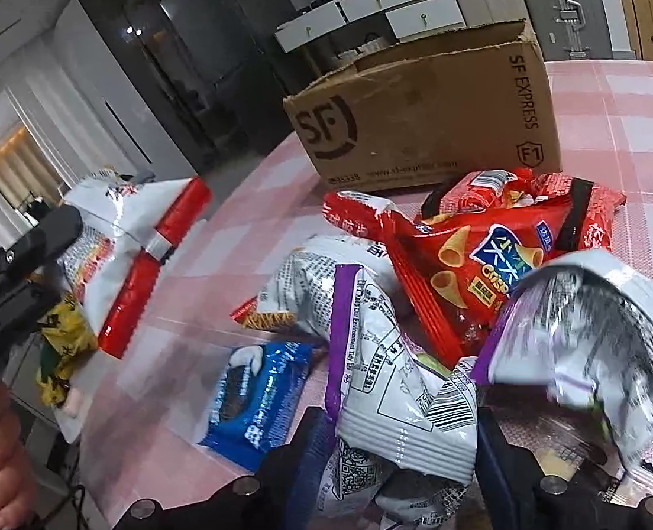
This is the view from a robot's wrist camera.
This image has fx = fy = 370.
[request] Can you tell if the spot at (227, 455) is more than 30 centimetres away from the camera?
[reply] no
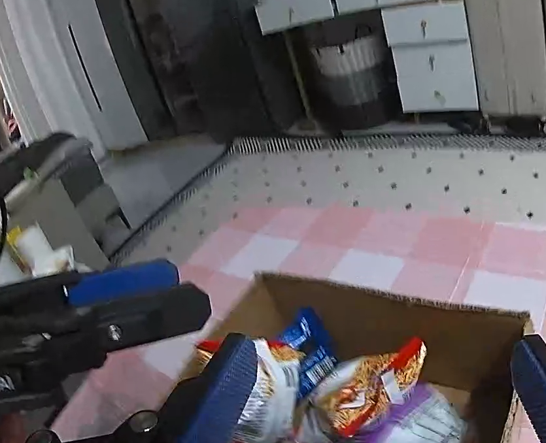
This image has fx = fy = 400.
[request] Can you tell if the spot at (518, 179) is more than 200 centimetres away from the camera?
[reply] no
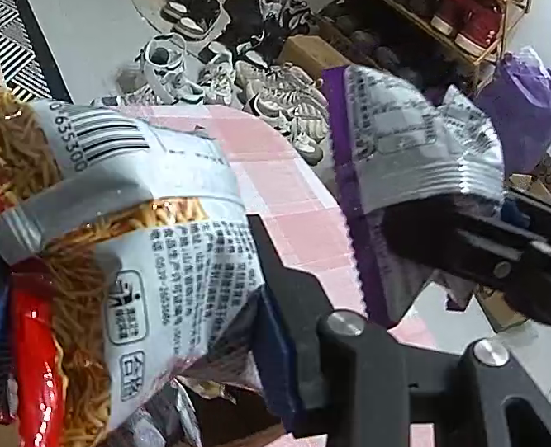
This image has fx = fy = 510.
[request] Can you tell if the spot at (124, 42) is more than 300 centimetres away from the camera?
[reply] no
